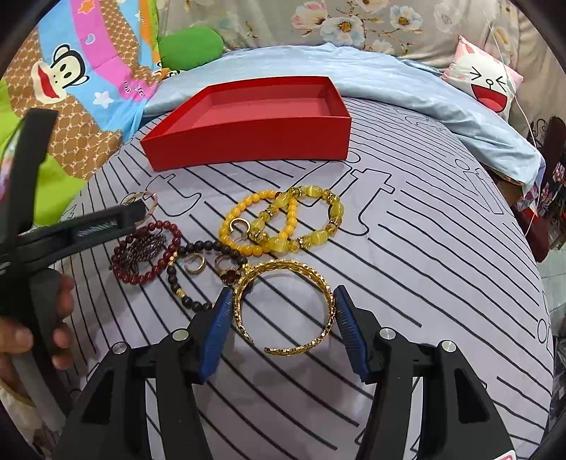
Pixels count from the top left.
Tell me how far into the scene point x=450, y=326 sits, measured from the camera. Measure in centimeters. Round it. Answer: About 11 centimeters
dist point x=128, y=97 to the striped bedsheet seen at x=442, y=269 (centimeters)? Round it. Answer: About 74 centimeters
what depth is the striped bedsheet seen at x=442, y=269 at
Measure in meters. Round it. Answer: About 0.14 meters
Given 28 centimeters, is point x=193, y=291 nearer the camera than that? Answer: Yep
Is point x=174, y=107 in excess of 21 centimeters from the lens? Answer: Yep
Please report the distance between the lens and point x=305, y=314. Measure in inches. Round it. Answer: About 5 inches
